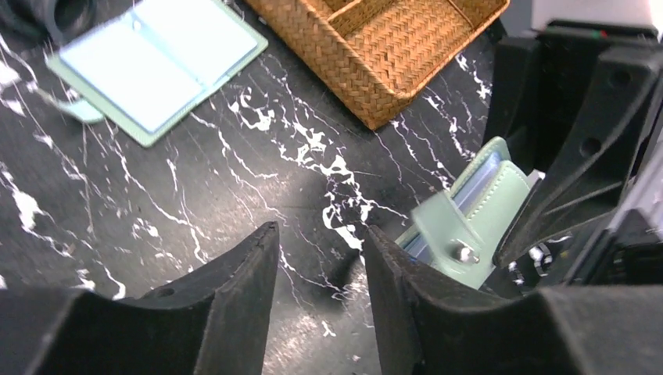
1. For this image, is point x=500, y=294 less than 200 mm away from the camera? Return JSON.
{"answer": false}
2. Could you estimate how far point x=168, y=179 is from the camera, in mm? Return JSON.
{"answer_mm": 276}
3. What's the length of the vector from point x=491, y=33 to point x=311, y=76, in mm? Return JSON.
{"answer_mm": 292}
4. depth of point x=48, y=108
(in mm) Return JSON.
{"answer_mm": 261}
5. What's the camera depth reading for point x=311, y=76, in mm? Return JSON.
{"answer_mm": 353}
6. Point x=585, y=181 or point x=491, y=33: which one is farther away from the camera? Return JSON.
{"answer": "point x=491, y=33"}
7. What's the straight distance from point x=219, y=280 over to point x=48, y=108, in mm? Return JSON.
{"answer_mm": 274}
